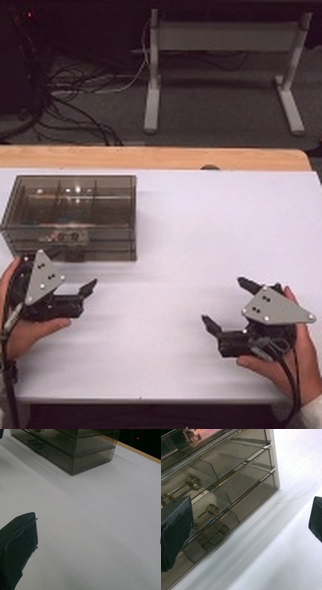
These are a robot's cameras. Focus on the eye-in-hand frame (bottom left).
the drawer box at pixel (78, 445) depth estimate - 10in
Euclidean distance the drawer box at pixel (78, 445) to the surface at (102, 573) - 8in
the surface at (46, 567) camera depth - 6in
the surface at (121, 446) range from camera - 18in
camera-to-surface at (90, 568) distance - 6in
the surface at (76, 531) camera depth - 7in
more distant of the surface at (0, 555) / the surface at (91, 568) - The surface at (91, 568)
